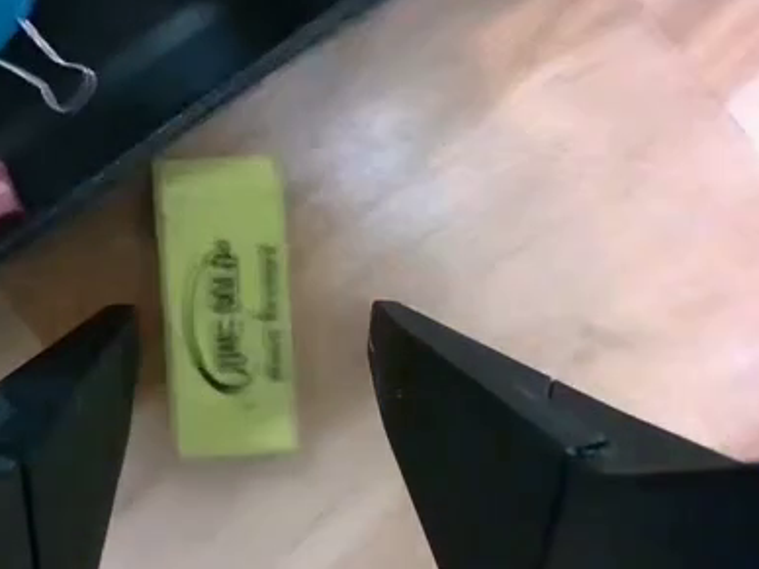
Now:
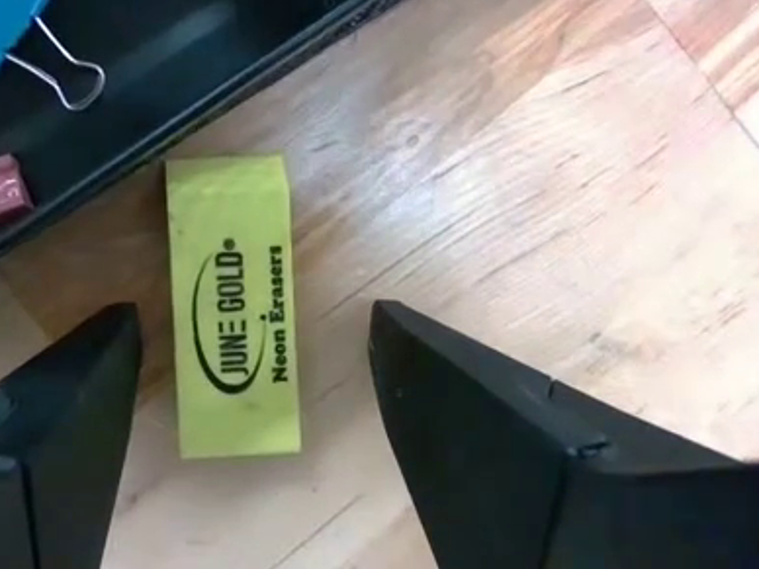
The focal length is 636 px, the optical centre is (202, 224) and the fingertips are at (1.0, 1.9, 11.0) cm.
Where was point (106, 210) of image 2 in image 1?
[98, 214]
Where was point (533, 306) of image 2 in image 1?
[524, 297]
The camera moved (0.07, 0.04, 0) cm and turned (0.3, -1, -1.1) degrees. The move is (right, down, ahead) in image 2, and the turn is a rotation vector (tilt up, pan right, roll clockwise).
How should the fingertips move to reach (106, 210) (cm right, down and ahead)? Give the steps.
Same point in image 1: (98, 214)
Lens distortion: small
Corrected for the turn = (98, 214) rotated by (-0.3, 1, 1.1) degrees = (110, 215)
Disparity in y = 215 − 210 = 5 px, too small to triangulate
Depth ≈ 9.6 cm
Right of the camera = (x − centre x) × depth ÷ focal length = (106 − 202) × 9.6 ÷ 636 = -1.4 cm
Down from the camera = (y − centre y) × depth ÷ focal length = (210 − 224) × 9.6 ÷ 636 = -0.2 cm
Offset = (right, down, depth) − fingertips = (-1.4, -0.2, 9.6) − (1.0, 1.9, 11.0) = (-2.4, -2.1, -1.4) cm
Is that point where the fingertips would close? no
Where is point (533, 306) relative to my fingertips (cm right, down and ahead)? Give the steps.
Same point in image 1: (524, 297)
Lens distortion: small
Corrected for the turn = (524, 297) rotated by (-0.3, 1, 1.1) degrees = (537, 307)
Disparity in x = 537 − 533 = 4 px, too small to triangulate
Depth ≈ 9.6 cm
Right of the camera = (x − centre x) × depth ÷ focal length = (533 − 202) × 9.6 ÷ 636 = 5.0 cm
Down from the camera = (y − centre y) × depth ÷ focal length = (306 − 224) × 9.6 ÷ 636 = 1.2 cm
Offset = (right, down, depth) − fingertips = (5.0, 1.2, 9.6) − (1.0, 1.9, 11.0) = (4.0, -0.7, -1.4) cm
Is that point where the fingertips would close? maybe
